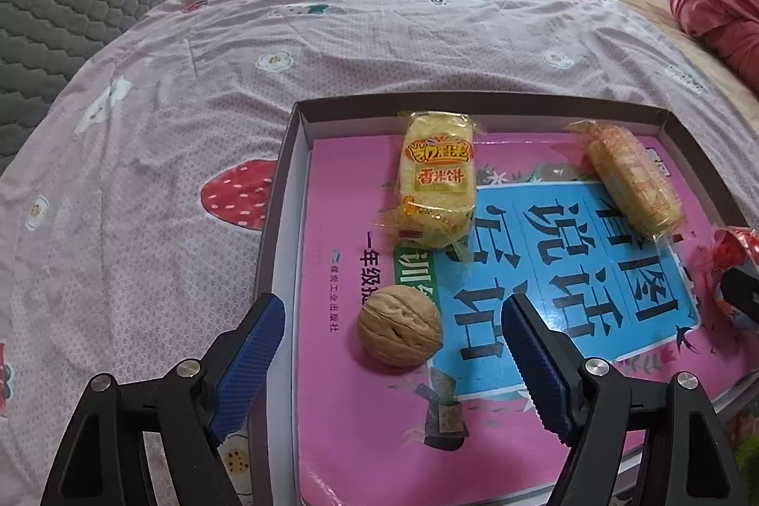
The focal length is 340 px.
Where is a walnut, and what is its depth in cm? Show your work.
Pixel: (400, 323)
Endpoints: (357, 326), (441, 326)
Span in pixels = 441 − 357 = 84 px
Actual span ≈ 3.3 cm
Depth = focal length × actual span ÷ span in pixels = 340 × 3.3 ÷ 84 = 13.4 cm
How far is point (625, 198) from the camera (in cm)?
17.4
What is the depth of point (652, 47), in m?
0.355
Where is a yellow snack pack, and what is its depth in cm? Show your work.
Pixel: (436, 166)
Endpoints: (398, 174), (475, 186)
Span in pixels = √((475 − 398)² + (186 − 174)²) = 78 px
Actual span ≈ 3.9 cm
Depth = focal length × actual span ÷ span in pixels = 340 × 3.9 ÷ 78 = 17.0 cm
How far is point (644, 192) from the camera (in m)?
0.163
